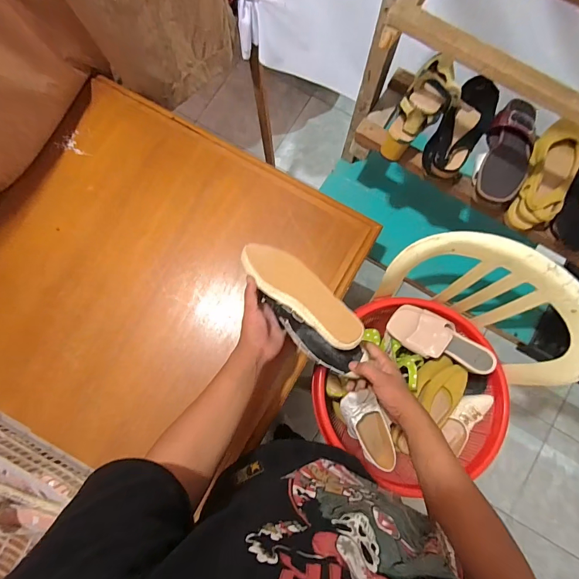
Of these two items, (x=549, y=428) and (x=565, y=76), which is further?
(x=549, y=428)

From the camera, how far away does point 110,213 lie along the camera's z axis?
2.505 ft

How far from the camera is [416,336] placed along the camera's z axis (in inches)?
32.64

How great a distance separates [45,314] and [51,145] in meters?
0.382

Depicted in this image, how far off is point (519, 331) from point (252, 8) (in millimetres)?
974

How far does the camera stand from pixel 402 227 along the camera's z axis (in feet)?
3.094

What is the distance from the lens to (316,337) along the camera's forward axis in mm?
576

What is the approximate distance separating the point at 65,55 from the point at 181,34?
0.844 feet

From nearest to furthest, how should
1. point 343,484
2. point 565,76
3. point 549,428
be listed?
point 343,484 < point 565,76 < point 549,428

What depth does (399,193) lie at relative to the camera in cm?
95.0

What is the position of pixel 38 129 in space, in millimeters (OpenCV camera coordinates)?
(-521, -327, 732)

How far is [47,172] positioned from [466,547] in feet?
3.354

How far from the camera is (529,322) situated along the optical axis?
2.940ft

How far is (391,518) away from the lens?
1.137 ft

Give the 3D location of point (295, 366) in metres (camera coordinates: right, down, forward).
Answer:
(0.012, 0.164, 0.714)

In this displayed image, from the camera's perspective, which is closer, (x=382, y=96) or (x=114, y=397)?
(x=114, y=397)

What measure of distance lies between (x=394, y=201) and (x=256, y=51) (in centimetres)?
49.6

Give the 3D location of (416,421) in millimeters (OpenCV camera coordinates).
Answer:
(187, 198, 507)

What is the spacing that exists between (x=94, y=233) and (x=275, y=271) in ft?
1.438

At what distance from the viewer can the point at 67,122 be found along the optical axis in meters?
0.801

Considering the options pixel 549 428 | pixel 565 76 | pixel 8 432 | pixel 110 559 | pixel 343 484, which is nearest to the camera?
pixel 110 559

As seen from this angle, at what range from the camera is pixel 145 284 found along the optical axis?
2.417ft
